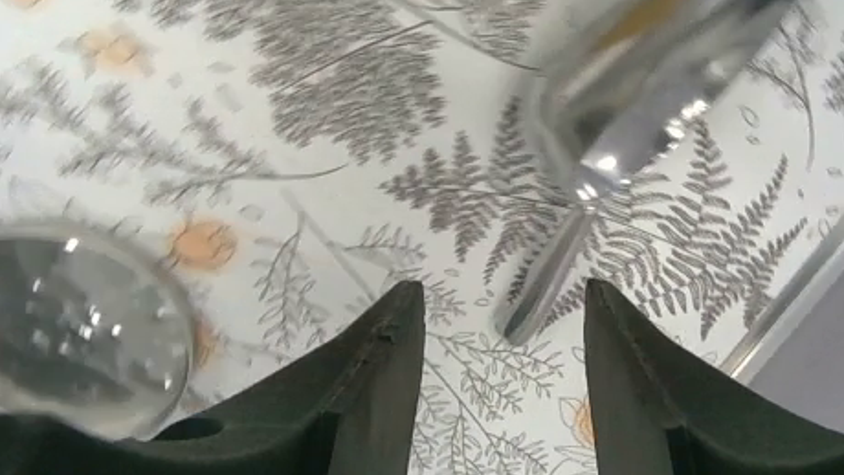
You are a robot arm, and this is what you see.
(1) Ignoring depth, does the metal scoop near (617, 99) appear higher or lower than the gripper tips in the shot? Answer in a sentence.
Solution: The metal scoop near (617, 99) is higher in the shot.
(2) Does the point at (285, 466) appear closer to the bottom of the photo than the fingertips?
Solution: Yes.
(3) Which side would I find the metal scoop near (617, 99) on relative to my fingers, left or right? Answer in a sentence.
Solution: For alignment with the metal scoop near (617, 99), the direction of travel is right.
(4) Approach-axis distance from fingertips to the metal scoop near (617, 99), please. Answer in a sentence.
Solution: The approach-axis offset between the TCP and the metal scoop near (617, 99) is 8.0 cm.
